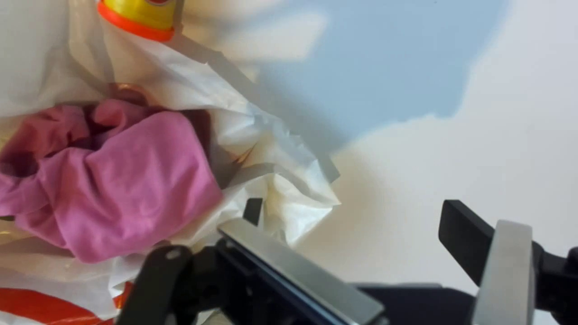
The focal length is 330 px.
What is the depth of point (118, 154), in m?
0.25
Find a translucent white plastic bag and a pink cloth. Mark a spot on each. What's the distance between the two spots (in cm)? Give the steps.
Translucent white plastic bag: pixel (69, 54), depth ≈ 22.9 cm
Pink cloth: pixel (107, 179), depth ≈ 24.6 cm
Gap in the image plane ≈ 8.9 cm
Depth gap = 24.6 − 22.9 = 1.7 cm
Straight-line distance = √(gap in the image plane² + depth gap²) = √(8.9² + 1.7²) = 9.1 cm
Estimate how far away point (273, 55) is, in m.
0.27
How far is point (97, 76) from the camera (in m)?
0.25
